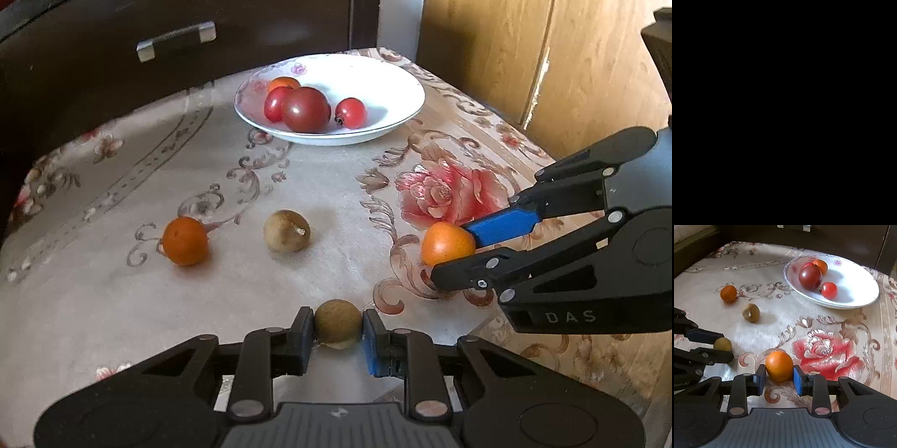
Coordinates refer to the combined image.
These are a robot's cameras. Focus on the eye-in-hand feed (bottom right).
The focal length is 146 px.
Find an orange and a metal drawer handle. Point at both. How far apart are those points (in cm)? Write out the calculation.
Orange: pixel (779, 365), depth ≈ 13.5 cm
Metal drawer handle: pixel (794, 225), depth ≈ 29.0 cm
Gap across the image ≈ 30.4 cm
Depth gap = 29.0 − 13.5 = 15.5 cm
Straight-line distance = √(gap across the image² + depth gap²) = √(30.4² + 15.5²) = 34.1 cm
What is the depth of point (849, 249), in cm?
29.0
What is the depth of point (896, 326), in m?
0.205
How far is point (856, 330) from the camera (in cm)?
20.5
